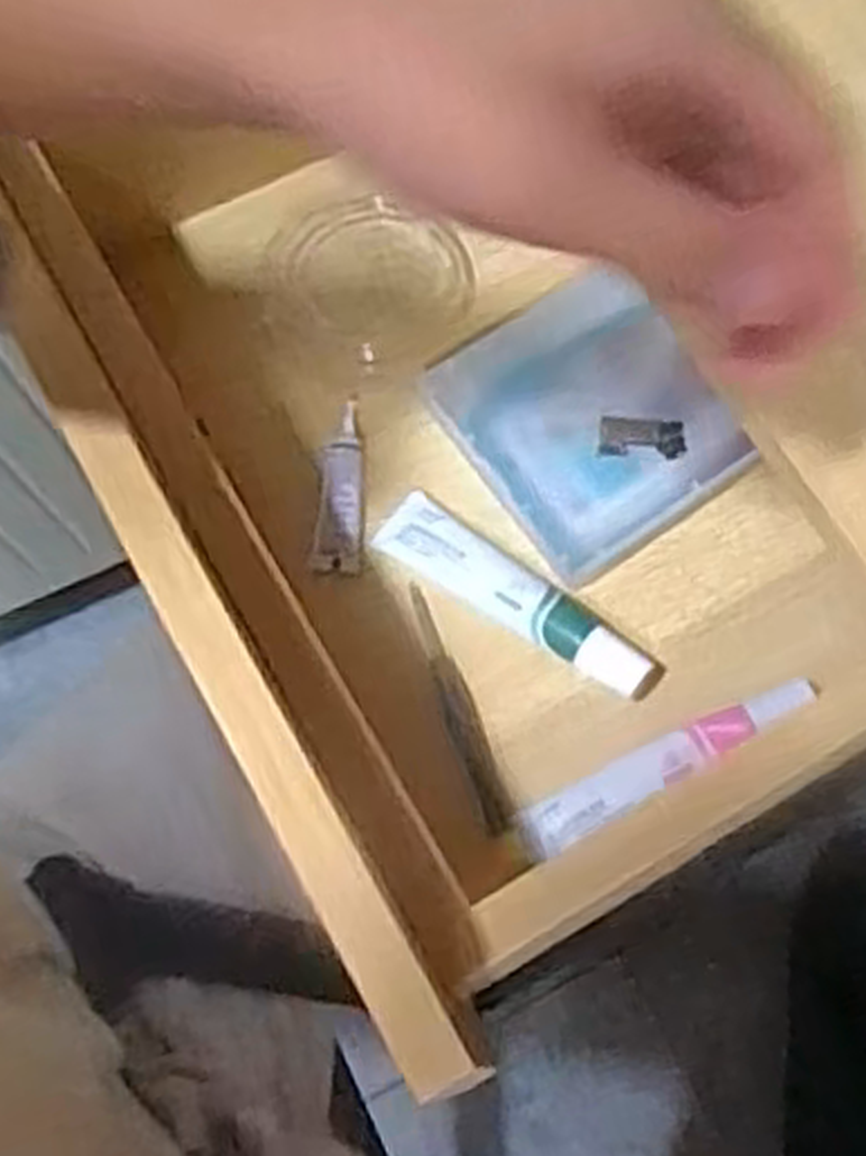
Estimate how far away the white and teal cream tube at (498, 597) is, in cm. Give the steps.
Edge pixels: (387, 517), (648, 694)
Real span ≈ 12.0 cm
Span in pixels = √((648 - 387)² + (694 - 517)²) = 315 px
Focal length ≈ 1280 px
Depth = focal length × real span / span in pixels = 1280 × 12.0 / 315 = 48.8 cm
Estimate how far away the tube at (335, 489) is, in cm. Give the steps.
Edge pixels: (351, 402), (338, 576)
Real span ≈ 6.8 cm
Span in pixels = √((351 - 338)² + (576 - 402)²) = 174 px
Depth = focal length × real span / span in pixels = 1280 × 6.8 / 174 = 50.0 cm
